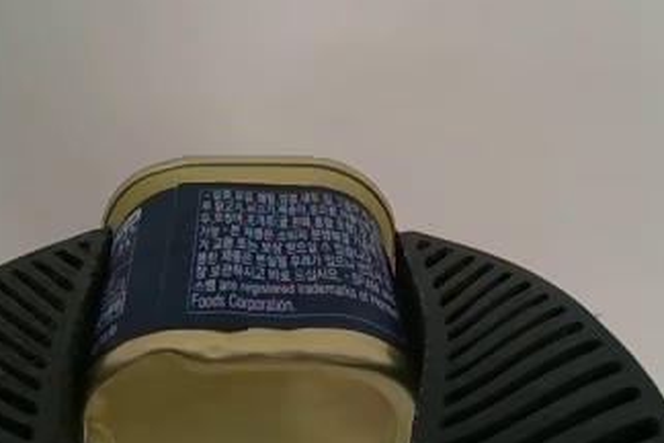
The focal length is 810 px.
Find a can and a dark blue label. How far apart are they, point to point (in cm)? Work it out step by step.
Can: at (253, 400), depth ≈ 9.7 cm
Dark blue label: at (224, 257), depth ≈ 10.5 cm
Offset across the image ≈ 1.8 cm
Depth offset = 10.5 - 9.7 = 0.8 cm
Distance = √(offset across the image² + depth offset²) = √(1.8² + 0.8²) = 2.0 cm
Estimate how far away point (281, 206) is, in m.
0.113
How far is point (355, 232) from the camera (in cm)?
11.2
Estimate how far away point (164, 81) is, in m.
0.264
